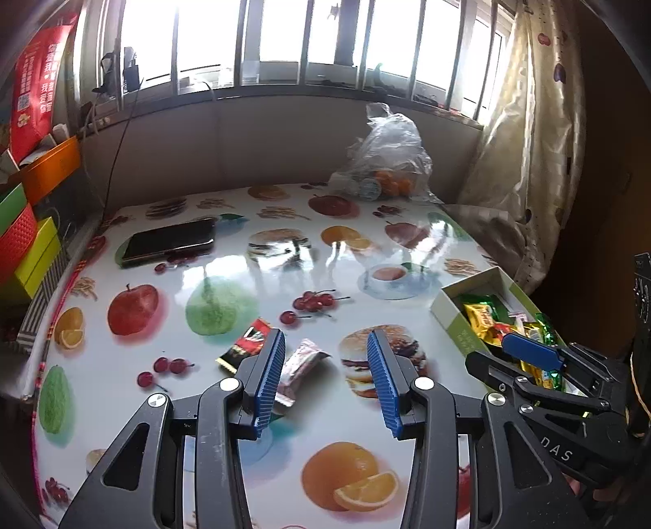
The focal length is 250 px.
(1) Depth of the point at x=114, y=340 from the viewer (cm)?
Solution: The point at x=114, y=340 sits about 21.0 cm away.
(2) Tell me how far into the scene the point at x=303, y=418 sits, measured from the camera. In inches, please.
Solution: The camera is 7.6 in from the point at x=303, y=418.
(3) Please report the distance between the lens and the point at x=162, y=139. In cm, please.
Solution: Depth: 39.0 cm.
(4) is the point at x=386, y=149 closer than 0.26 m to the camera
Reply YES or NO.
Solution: NO
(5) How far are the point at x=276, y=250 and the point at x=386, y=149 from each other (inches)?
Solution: It comes to 11.3 in.
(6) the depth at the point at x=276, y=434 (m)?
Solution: Around 0.178 m.
